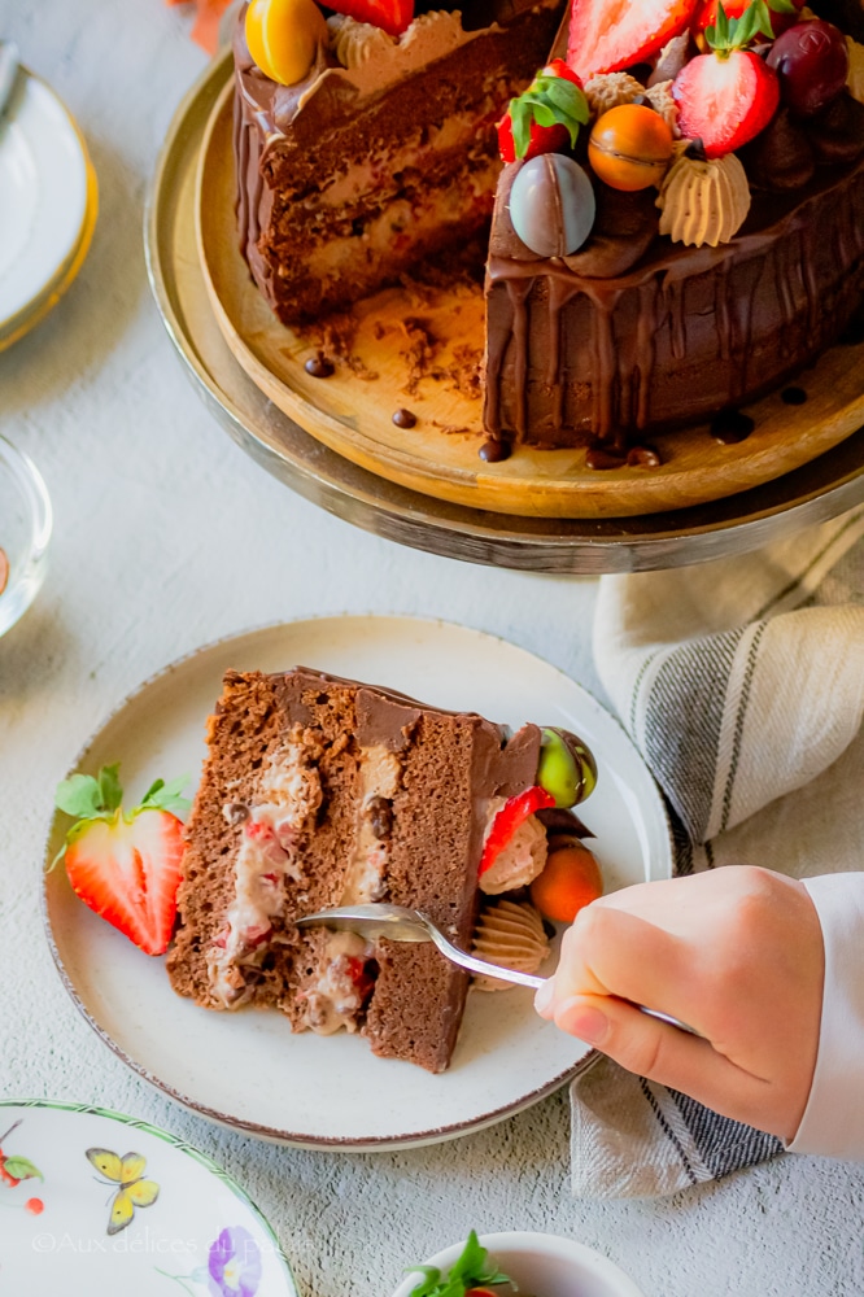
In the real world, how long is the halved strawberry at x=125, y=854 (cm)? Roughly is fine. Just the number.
6
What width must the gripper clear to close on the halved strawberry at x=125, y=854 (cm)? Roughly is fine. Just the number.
4
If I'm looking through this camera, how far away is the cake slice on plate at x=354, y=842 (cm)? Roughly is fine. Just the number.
63
